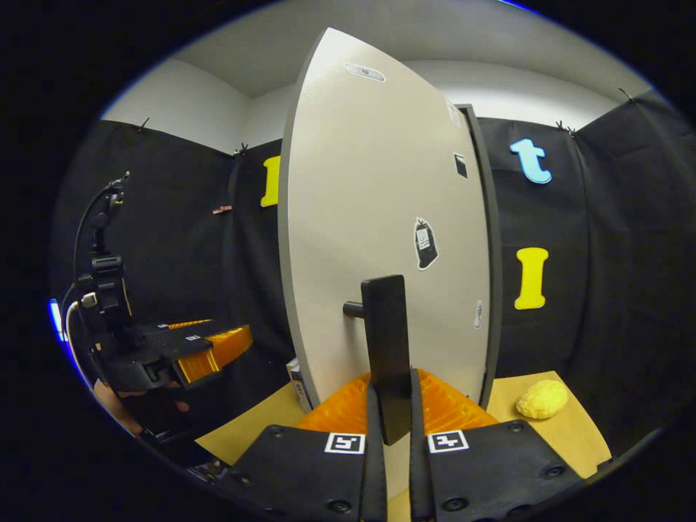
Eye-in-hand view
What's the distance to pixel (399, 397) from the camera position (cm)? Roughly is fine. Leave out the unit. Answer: 10
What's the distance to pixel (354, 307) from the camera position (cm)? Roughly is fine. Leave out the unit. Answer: 11
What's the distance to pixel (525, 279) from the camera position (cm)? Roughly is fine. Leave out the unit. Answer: 64
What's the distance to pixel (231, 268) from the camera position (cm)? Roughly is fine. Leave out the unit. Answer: 92
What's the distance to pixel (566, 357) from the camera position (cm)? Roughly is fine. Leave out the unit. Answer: 57
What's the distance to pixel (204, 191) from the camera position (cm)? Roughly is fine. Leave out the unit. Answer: 92
